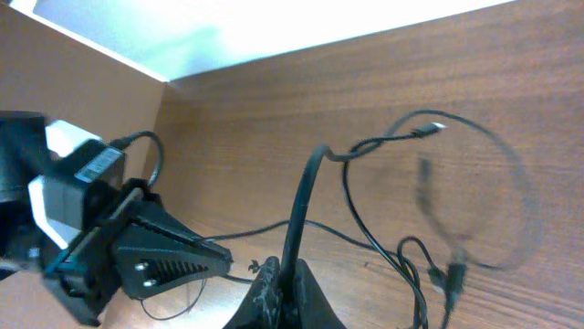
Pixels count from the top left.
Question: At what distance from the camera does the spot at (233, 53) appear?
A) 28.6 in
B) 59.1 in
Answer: A) 28.6 in

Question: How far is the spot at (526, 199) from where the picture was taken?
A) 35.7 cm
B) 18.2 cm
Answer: A) 35.7 cm

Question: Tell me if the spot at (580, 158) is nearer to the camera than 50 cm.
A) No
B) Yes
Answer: B) Yes

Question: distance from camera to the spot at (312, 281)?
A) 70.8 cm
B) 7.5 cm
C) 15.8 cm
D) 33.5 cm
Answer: B) 7.5 cm

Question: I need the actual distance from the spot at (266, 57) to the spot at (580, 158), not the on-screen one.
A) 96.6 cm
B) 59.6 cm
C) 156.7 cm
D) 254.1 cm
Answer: B) 59.6 cm

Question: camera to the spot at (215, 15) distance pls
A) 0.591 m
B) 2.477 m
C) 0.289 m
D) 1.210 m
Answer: A) 0.591 m

